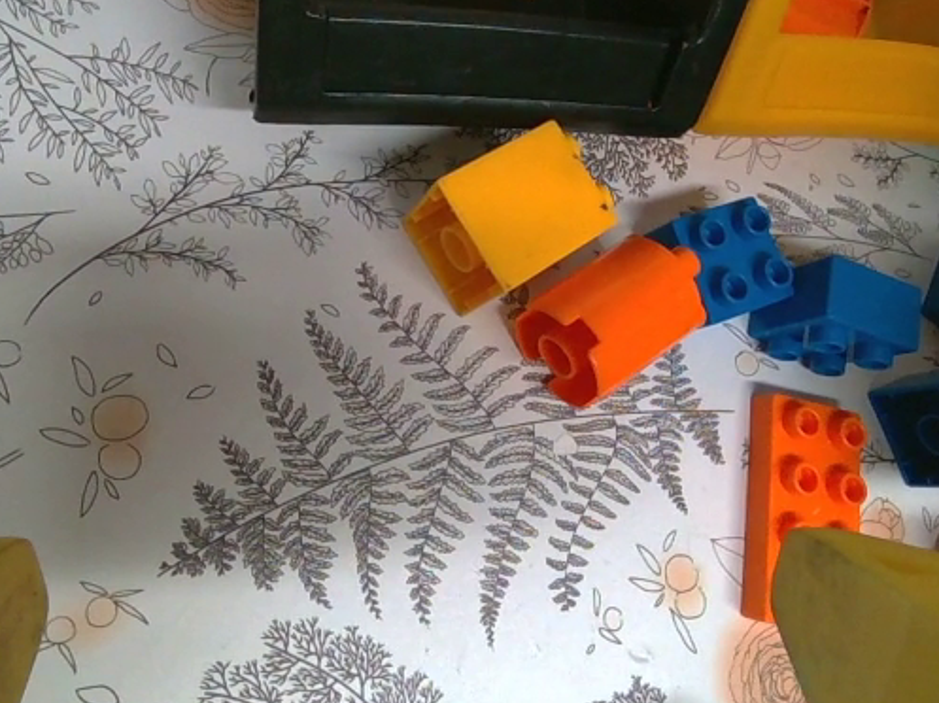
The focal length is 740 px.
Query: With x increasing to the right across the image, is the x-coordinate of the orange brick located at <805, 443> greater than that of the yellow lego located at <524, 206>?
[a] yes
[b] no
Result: a
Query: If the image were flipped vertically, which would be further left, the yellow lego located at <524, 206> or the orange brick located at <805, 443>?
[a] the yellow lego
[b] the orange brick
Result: a
